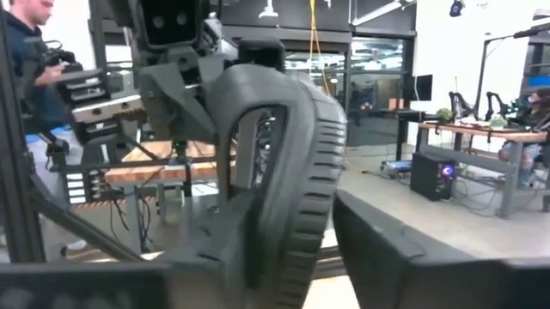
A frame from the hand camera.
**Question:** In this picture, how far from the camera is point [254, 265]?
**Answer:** 0.09m

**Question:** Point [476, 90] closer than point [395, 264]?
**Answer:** no

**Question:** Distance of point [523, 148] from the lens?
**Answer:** 2.88m

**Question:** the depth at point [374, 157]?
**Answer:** 5.18m

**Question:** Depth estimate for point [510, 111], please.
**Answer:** 3.23m

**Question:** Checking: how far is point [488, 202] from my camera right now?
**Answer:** 3.18m

